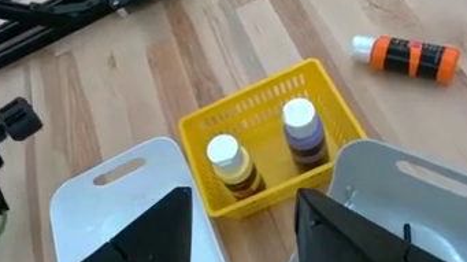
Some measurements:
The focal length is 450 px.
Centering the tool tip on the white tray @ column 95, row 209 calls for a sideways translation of 0.125 meters to the left.
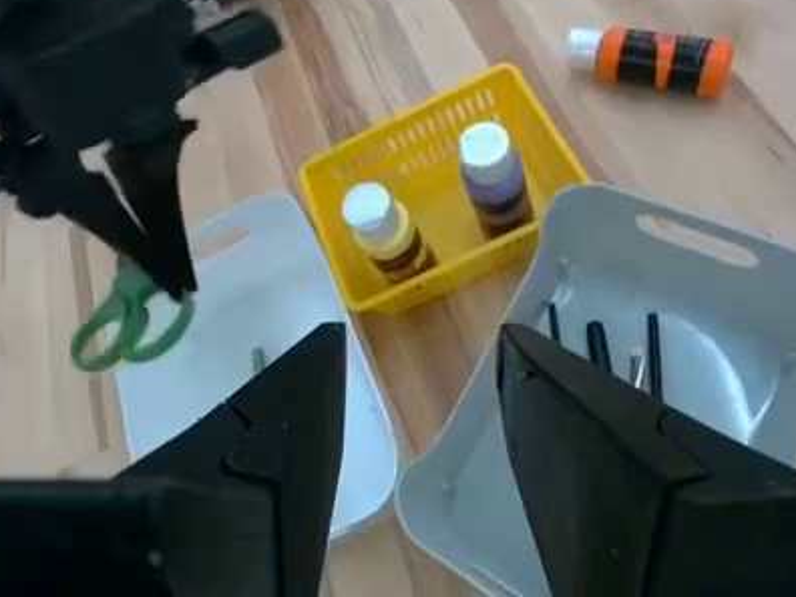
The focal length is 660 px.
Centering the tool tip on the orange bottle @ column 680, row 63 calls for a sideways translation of 0.186 meters to the right.
